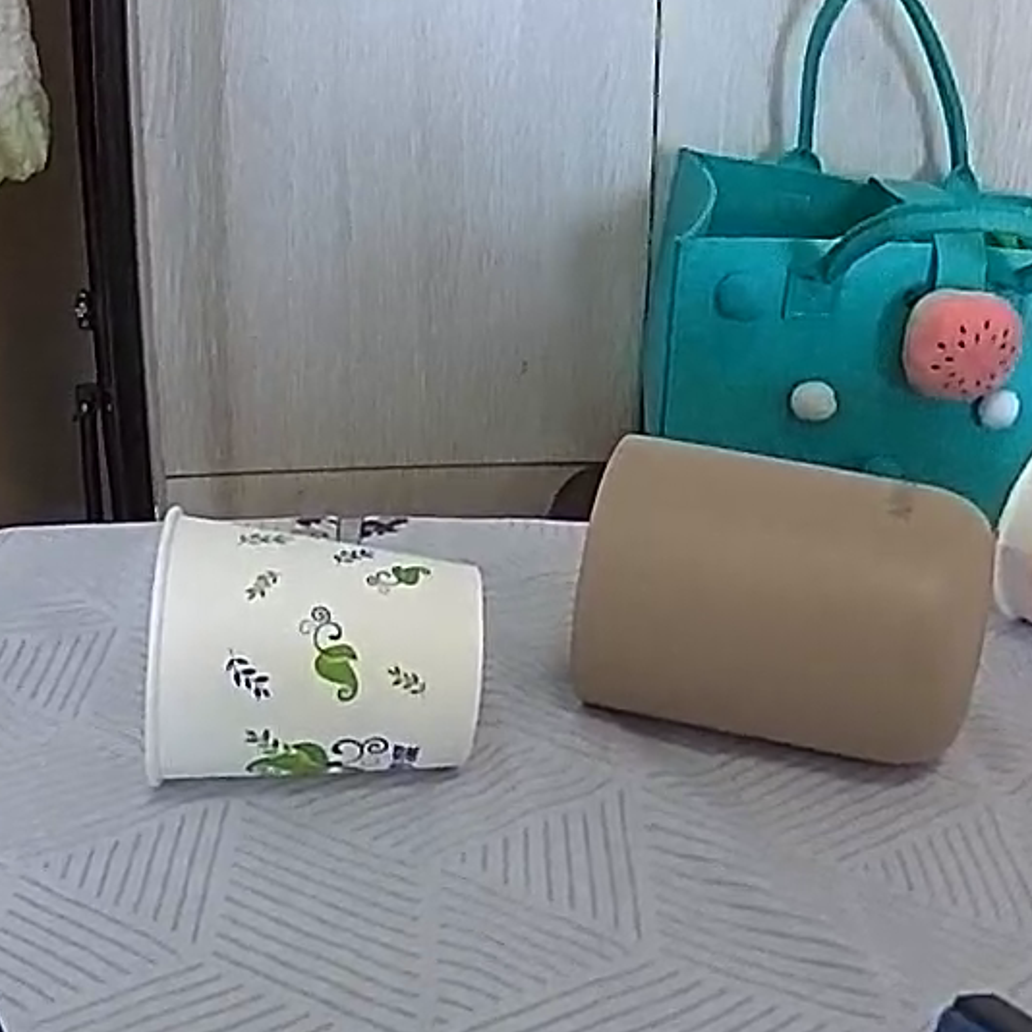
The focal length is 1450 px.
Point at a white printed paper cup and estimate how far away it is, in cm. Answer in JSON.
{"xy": [290, 650], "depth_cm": 34.4}
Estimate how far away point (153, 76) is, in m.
0.895
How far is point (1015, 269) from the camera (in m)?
0.795
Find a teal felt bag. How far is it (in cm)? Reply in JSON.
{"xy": [795, 275], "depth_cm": 79.4}
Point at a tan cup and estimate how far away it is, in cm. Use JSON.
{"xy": [750, 598], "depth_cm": 36.2}
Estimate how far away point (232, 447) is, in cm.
103.0
